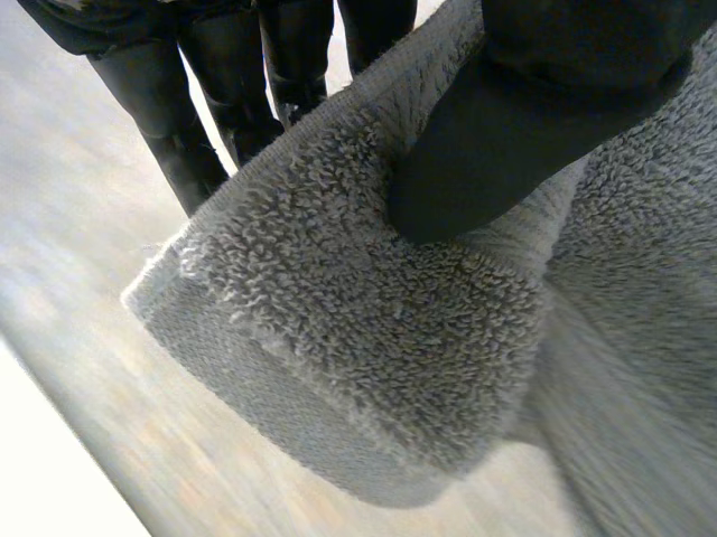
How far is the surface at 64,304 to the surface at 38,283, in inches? 1.8 inches.
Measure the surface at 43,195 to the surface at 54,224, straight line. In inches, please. 1.8 inches.
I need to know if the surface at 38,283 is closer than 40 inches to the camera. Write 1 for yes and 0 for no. 1
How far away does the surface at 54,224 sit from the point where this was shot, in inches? 22.0 inches.
